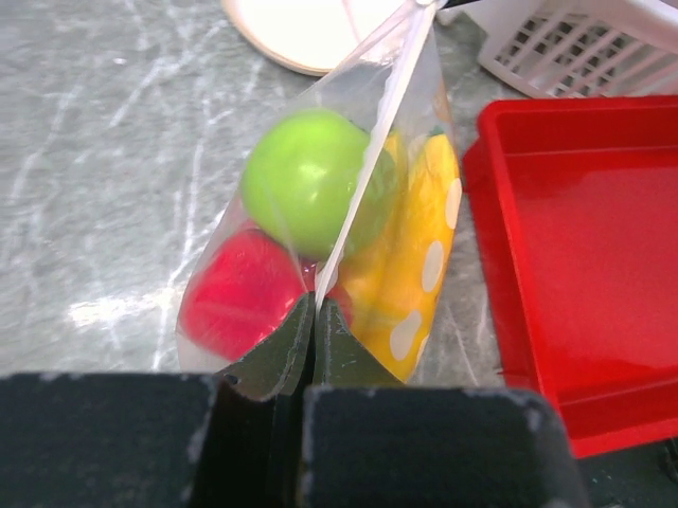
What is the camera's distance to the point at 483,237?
1.263 feet

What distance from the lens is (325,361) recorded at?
0.286 feet

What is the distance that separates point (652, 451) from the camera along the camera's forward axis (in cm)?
39.5

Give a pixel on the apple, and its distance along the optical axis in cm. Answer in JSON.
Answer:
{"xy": [302, 179], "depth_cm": 18.1}

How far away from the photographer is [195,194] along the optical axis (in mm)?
370

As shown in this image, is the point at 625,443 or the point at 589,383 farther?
the point at 589,383

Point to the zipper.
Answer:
(377, 138)

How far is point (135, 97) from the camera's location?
1.240ft

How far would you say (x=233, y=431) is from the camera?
43mm

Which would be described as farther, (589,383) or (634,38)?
(589,383)

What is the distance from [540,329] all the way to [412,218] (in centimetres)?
17.6

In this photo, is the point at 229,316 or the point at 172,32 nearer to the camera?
the point at 229,316

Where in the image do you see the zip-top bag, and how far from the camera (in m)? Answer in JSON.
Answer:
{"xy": [424, 265], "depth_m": 0.216}

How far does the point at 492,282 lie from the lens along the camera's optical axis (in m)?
0.379

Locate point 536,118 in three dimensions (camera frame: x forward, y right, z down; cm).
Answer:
(36.7, 17.8, -12.4)

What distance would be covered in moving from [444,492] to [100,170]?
405 millimetres

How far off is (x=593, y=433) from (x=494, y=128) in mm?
256

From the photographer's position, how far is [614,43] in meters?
0.347

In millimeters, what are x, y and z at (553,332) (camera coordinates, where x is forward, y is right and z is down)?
(402, 211, 74)

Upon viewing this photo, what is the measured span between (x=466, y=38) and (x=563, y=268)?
0.895 feet
